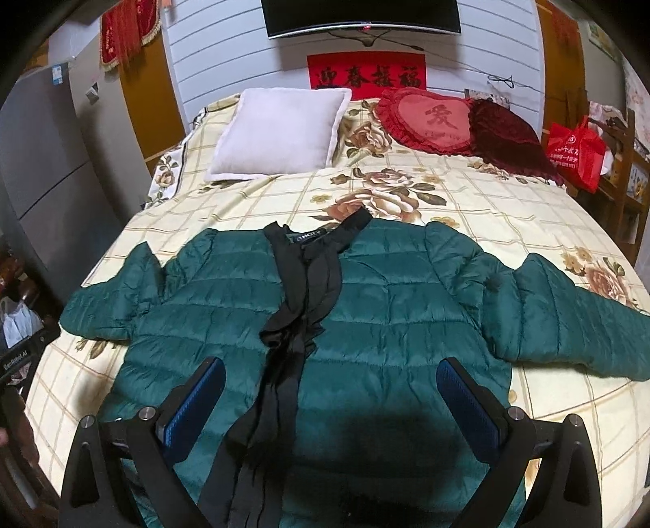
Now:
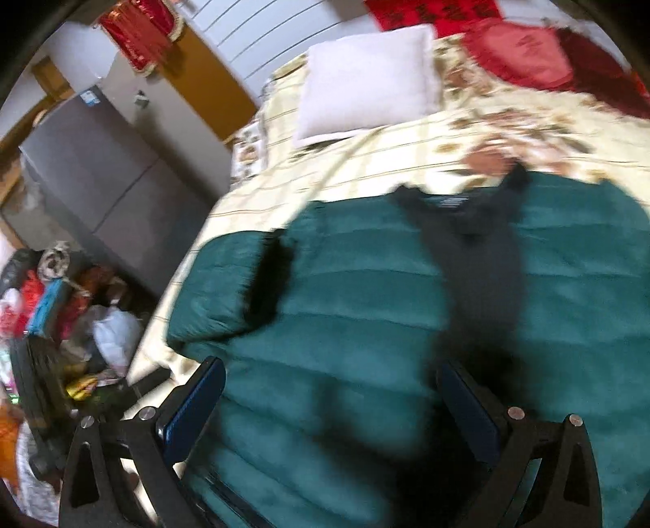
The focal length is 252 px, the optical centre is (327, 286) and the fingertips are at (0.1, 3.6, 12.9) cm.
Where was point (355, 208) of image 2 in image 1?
[237, 237]
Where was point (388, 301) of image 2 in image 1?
[247, 297]
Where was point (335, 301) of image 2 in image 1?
[212, 297]
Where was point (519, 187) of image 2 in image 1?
[356, 228]
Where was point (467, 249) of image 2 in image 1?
[306, 268]
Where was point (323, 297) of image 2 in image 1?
[205, 294]
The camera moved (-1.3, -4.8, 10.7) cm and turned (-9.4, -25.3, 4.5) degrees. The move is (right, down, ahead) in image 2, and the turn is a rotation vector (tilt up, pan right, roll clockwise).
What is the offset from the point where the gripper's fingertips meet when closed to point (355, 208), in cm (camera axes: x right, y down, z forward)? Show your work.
Same point in image 1: (237, 237)
Lens distortion: small
With the camera's turn undone = (237, 237) rotated by (9.4, 25.3, -4.5) degrees = (346, 199)
Disparity in x = 346 - 355 = -9 px, too small to triangulate
Estimated depth: about 29.6 cm
Right of the camera: about 3.4 cm
Down from the camera: about -9.4 cm
From the fingertips = (right, down, depth) - fingertips = (3.4, -9.4, 29.6) - (0.1, 3.6, 12.9) = (3.3, -13.0, 16.7) cm
Would closing now pinch that exact spot? no
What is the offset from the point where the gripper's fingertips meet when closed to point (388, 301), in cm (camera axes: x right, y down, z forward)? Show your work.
Same point in image 1: (247, 297)
Lens distortion: small
With the camera's turn undone = (247, 297) rotated by (9.4, 25.3, -4.5) degrees = (360, 257)
Disparity in y = 257 - 301 = -44 px
Pixels from centre = 257 - 286 = -29 px
Depth = (focal length * move down - pixels from centre * move ahead) / disparity = (252 * (-4.8) - (-29) * 10.7) / (-44) = (-1209.6 - (-310.3)) / (-44) = -899.3 / (-44) = 20.4 cm
Right of the camera: about 5.1 cm
Down from the camera: about 1.3 cm
From the fingertips = (right, down, depth) - fingertips = (5.1, 1.3, 20.4) - (0.1, 3.6, 12.9) = (5.0, -2.3, 7.5) cm
Would closing now pinch that exact spot? no
